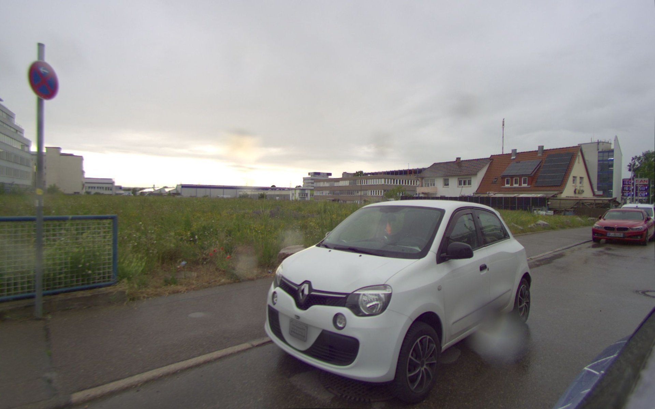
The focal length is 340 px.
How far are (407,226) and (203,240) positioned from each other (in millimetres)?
5463

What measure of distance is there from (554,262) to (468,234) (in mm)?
6845

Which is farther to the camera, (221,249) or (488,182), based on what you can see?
(488,182)

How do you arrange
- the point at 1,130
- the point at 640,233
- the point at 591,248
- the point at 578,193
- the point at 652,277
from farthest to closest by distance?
1. the point at 1,130
2. the point at 578,193
3. the point at 640,233
4. the point at 591,248
5. the point at 652,277

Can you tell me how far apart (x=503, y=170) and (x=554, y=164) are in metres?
6.90

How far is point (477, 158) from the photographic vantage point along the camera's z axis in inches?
2202

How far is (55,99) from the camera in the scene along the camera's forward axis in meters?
3.95

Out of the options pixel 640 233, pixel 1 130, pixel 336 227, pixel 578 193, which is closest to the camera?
pixel 336 227

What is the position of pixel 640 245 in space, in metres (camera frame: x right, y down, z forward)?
(12.50, 1.70, 13.33)

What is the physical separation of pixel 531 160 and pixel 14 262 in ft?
178

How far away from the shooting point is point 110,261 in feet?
16.8

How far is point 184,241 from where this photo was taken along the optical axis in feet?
28.1

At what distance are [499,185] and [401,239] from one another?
5090 cm

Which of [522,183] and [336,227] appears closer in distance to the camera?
[336,227]

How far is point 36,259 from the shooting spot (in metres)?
4.55

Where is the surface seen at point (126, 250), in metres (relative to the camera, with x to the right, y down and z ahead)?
(-3.78, 0.91, 6.49)

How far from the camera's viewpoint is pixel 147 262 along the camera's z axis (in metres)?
6.43

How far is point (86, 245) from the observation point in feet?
16.1

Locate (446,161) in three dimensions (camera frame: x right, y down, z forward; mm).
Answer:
(22374, -6861, 61287)

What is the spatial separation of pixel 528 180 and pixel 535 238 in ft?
120

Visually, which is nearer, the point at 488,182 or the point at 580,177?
the point at 580,177

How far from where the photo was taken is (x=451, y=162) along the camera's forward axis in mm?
59832

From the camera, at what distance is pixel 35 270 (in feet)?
15.0
